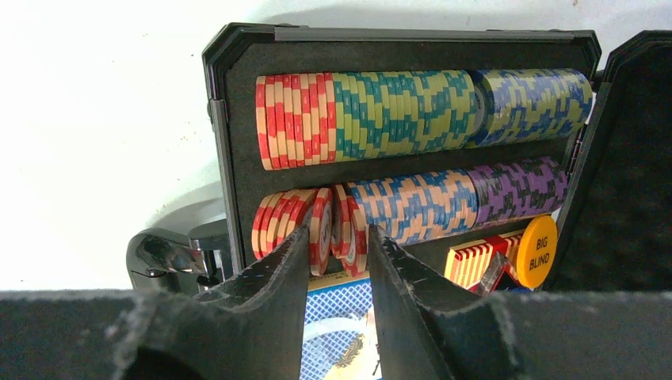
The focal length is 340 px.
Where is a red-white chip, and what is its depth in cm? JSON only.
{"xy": [320, 219], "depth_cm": 14.5}
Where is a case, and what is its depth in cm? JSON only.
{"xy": [614, 156], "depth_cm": 20.8}
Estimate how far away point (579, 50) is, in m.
0.182
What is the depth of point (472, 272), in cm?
21.3
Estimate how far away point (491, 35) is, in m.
0.158
